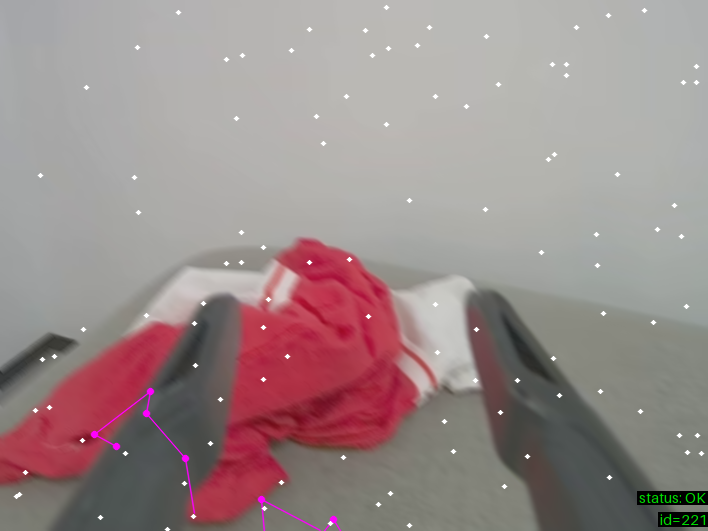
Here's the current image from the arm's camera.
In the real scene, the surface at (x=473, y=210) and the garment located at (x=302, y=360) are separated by 396 mm, point to point.
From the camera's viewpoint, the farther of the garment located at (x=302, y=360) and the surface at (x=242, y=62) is the surface at (x=242, y=62).
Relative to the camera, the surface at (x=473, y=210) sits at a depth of 614 mm.
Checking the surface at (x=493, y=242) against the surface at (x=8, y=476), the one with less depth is the surface at (x=8, y=476).
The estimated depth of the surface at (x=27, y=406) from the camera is 343 mm.
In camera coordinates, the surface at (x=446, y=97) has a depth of 568 mm.
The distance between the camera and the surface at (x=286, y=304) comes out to 294 mm.
